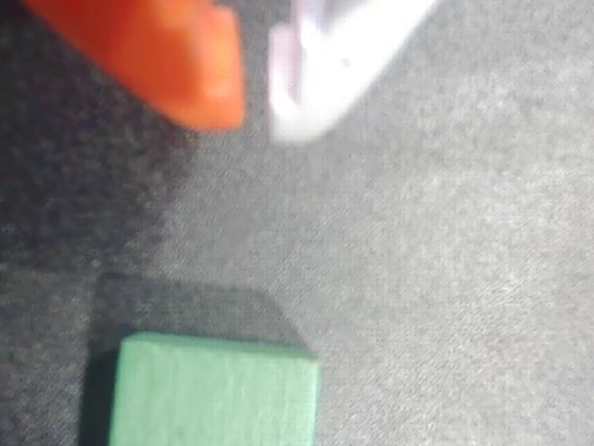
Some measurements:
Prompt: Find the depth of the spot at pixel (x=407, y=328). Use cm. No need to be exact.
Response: about 13 centimetres

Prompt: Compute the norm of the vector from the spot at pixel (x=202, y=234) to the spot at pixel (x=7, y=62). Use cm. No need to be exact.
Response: about 4 centimetres

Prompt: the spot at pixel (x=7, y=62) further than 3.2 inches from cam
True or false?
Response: true

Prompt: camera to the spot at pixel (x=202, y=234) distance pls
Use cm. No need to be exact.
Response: about 13 centimetres

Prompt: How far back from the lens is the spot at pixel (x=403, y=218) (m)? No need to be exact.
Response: about 0.13 metres

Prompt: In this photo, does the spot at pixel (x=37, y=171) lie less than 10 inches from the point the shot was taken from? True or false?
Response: true

